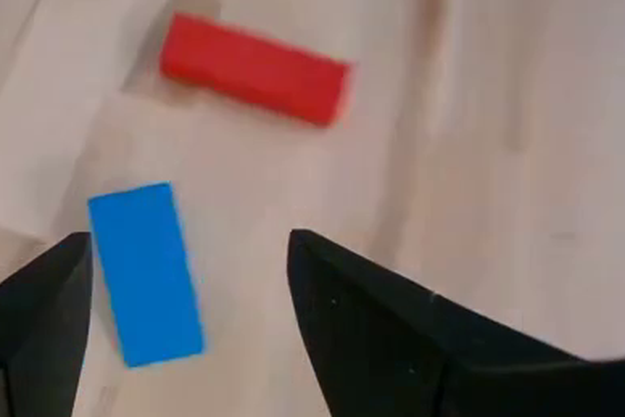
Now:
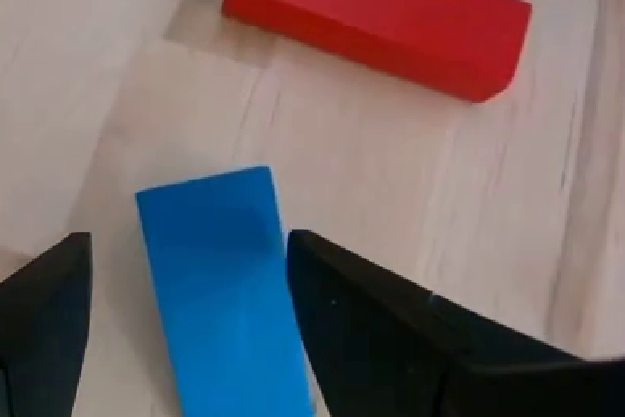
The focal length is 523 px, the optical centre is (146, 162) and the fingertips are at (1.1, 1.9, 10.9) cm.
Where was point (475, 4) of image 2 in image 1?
[316, 66]
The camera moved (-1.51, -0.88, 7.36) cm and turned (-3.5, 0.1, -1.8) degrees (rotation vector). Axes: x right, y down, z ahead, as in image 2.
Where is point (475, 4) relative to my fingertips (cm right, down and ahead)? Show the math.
Match in image 1: (316, 66)
Lens distortion: small
With the camera's turn undone = (316, 66) rotated by (3.5, -0.1, 1.8) degrees = (321, 38)
Disparity in x = 321 − 475 = -154 px
Pixels from centre = 321 − 146 = 175 px
Depth = (focal length × move right − pixels from centre × move ahead) ÷ disparity = (523 × (-1.51) − 175 × 7.36) ÷ (-154) = (-789.73 − 1288) ÷ (-154) = -2077.73 ÷ (-154) = 13.5 cm
Right of the camera = (x − centre x) × depth ÷ focal length = (475 − 146) × 13.5 ÷ 523 = 8.5 cm
Down from the camera = (y − centre y) × depth ÷ focal length = (4 − 162) × 13.5 ÷ 523 = -4.1 cm
From the fingertips = (right, down, depth) − fingertips = (8.5, -4.1, 13.5) − (1.1, 1.9, 10.9) = (7.4, -6.0, 2.6) cm
If I closed now, would that point be between the fingertips? no
